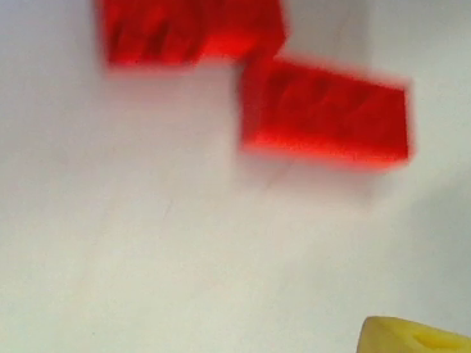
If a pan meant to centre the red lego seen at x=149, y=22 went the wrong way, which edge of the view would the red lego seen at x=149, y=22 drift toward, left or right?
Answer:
left
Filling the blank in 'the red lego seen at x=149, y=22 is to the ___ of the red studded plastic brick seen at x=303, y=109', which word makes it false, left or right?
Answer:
right
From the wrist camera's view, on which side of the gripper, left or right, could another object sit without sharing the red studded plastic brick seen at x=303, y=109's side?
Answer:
left
